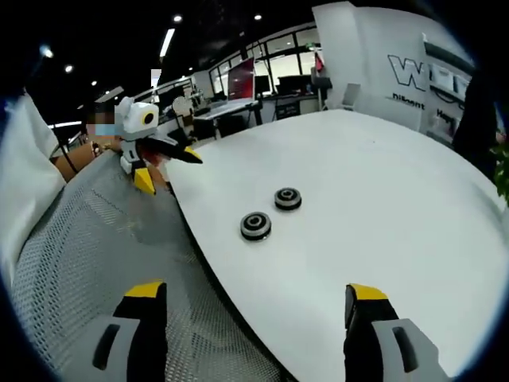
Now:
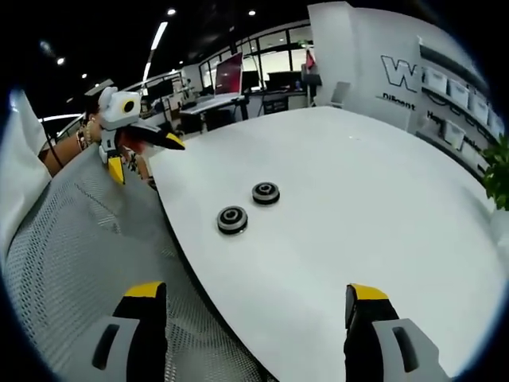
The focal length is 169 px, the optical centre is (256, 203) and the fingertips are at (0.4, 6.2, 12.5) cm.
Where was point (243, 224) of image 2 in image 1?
[267, 230]
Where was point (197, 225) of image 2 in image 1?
[220, 232]
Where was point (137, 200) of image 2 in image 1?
[156, 206]
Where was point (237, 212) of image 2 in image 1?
[260, 219]
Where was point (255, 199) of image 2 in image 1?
[278, 205]
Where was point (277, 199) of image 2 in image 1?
[299, 204]
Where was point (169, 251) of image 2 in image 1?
[191, 258]
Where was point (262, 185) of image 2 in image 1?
[283, 190]
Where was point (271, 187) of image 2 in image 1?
[293, 193]
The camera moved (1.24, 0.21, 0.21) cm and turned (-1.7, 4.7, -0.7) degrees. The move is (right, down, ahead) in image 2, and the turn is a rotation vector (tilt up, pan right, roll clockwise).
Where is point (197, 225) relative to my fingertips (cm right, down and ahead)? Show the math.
Same point in image 1: (220, 232)
Lens distortion: small
Without the rotation = (220, 232) rotated by (1.7, -4.7, 0.7) degrees = (205, 227)
Disparity in x = 205 - 197 = 8 px, too small to triangulate
Depth by eye: about 24.5 cm
Right of the camera: about -9.0 cm
Down from the camera: about 3.4 cm
From the fingertips = (right, down, depth) - fingertips = (-9.0, 3.4, 24.5) - (0.4, 6.2, 12.5) = (-9.4, -2.8, 12.0) cm
Would the fingertips close on that exact spot? no
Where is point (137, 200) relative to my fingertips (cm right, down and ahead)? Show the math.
Same point in image 1: (156, 206)
Lens distortion: too large to triangulate
Depth by eye: about 25.7 cm
Right of the camera: about -22.0 cm
Down from the camera: about -0.6 cm
From the fingertips = (right, down, depth) - fingertips = (-22.0, -0.6, 25.7) - (0.4, 6.2, 12.5) = (-22.4, -6.8, 13.2) cm
Would the fingertips close on that exact spot? no
